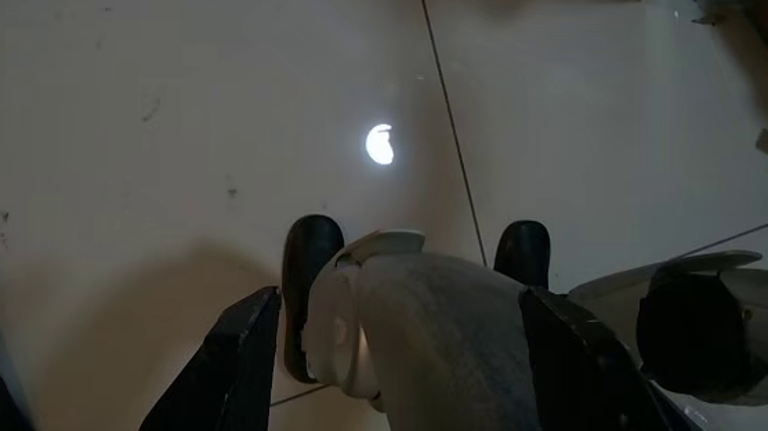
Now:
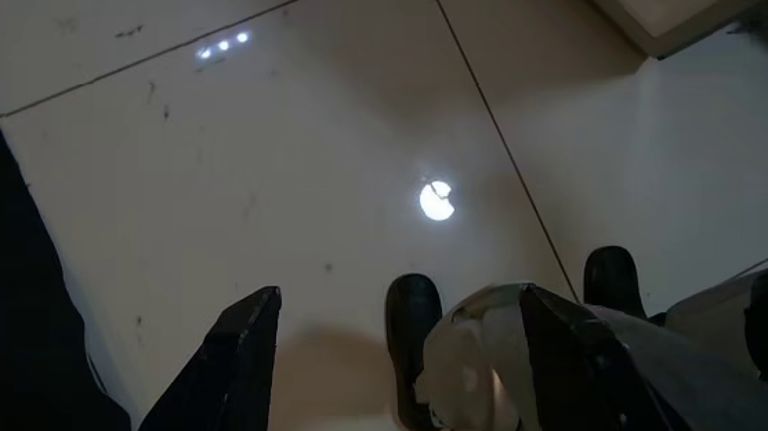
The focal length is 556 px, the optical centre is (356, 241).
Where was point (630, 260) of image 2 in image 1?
[546, 238]
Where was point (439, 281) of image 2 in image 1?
[346, 227]
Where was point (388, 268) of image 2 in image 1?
[298, 205]
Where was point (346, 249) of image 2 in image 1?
[255, 176]
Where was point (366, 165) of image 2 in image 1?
[292, 87]
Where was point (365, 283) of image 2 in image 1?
[270, 217]
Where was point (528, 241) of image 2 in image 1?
[449, 200]
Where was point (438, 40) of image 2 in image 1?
out of view
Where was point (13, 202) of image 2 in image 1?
out of view
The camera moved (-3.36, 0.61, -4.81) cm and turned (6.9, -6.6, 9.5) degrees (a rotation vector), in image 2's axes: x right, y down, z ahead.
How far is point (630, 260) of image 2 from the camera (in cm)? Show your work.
Match in image 1: (546, 238)
Lens distortion: small
Without the rotation = (546, 238) rotated by (-6.9, 6.6, -9.5) degrees = (624, 268)
Disparity in y = 268 - 260 = 8 px, too small to triangulate
Depth by eye ≈ 69.3 cm
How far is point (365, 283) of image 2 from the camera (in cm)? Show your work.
Match in image 1: (270, 217)
Lens distortion: small
Without the rotation = (270, 217) rotated by (-6.9, 6.6, -9.5) degrees = (337, 293)
Disparity in x = 337 - 365 = -28 px
Pixels from centre = 337 - 356 = -19 px
Depth = (focal length · move right - pixels from centre · move ahead) / disparity = (556 · (-3.36) - (-19) · (-4.81)) / (-28) = (-1868.16 - 91.39) / (-28) = -1959.55 / (-28) = 70.0 cm
